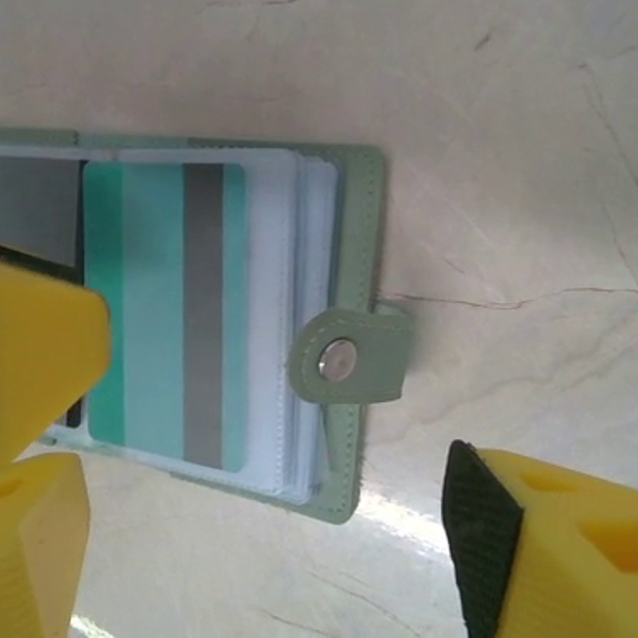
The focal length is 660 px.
**Starting at the teal card @ <167, 310> in the picture, which horizontal direction leads away from the dark grey card @ <15, 201>, right or left?**
Right

**If a sheet were pulled sideways across the picture so it covered the dark grey card @ <15, 201> before the teal card @ <167, 310>, which side would it come from, right or left?**
Left

**Measuring in pixels up from the bottom edge of the photo, is the teal card @ <167, 310> at a lesser height than the dark grey card @ <15, 201>?**
Yes

